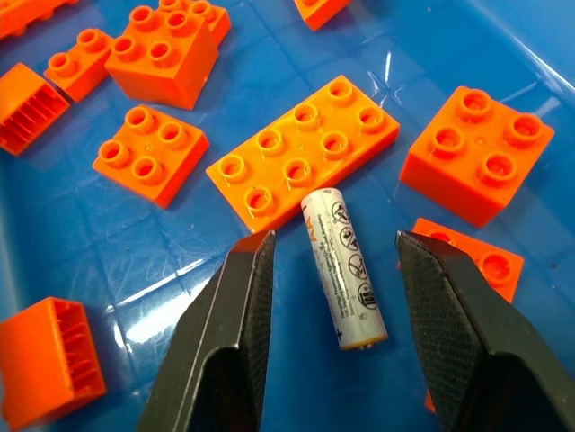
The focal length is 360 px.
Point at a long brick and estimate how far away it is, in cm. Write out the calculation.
Pixel: (306, 148)
Edges: (232, 206), (373, 101)
Size in the image = sqrt((373 - 232)^2 + (206 - 101)^2) = 176 px
Actual size: about 6.3 cm
Depth = focal length * actual size / size in the image = 360 * 6.3 / 176 = 12.9 cm
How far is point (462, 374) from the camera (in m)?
0.07
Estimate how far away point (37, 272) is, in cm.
12.8
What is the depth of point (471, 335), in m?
0.06
